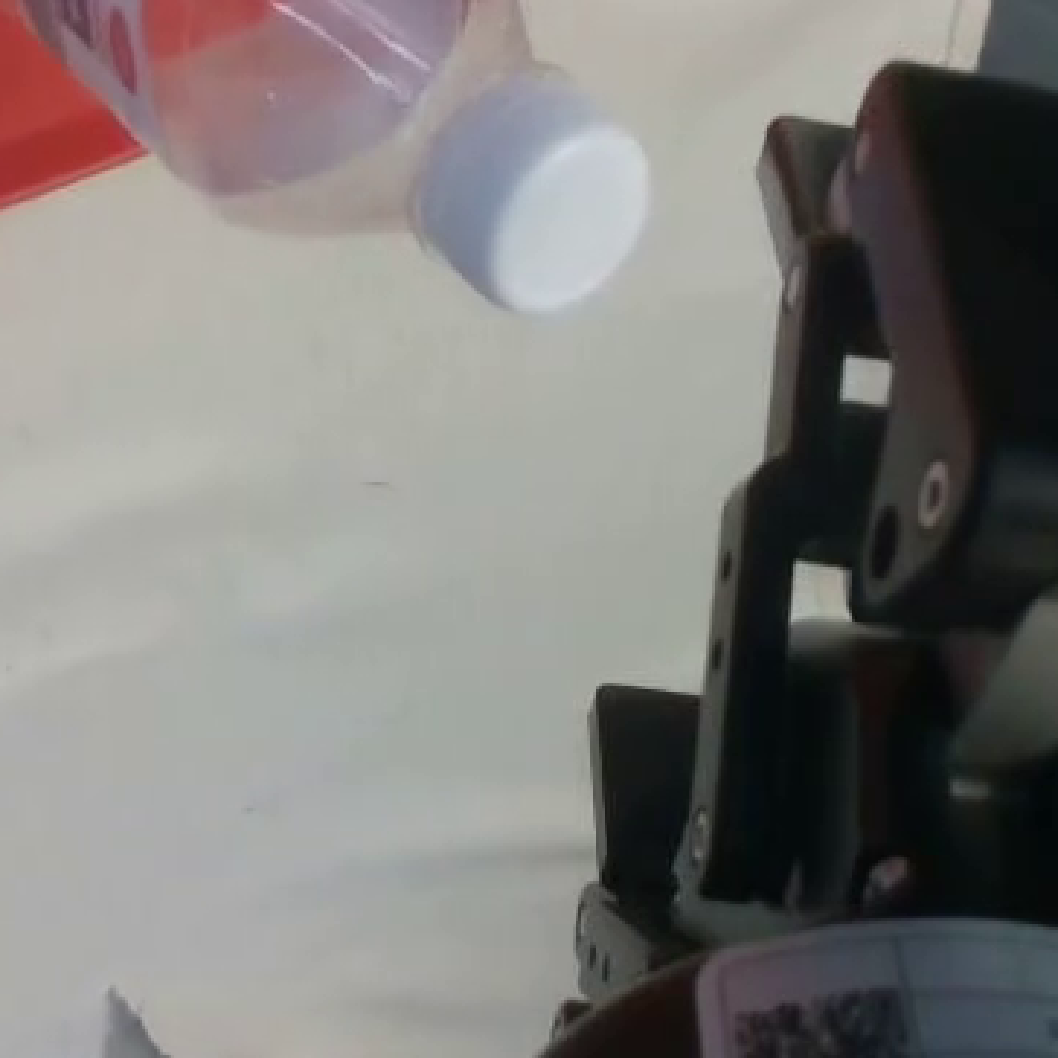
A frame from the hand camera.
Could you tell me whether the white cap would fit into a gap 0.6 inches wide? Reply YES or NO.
NO
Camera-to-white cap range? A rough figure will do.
Approximately 10 inches.
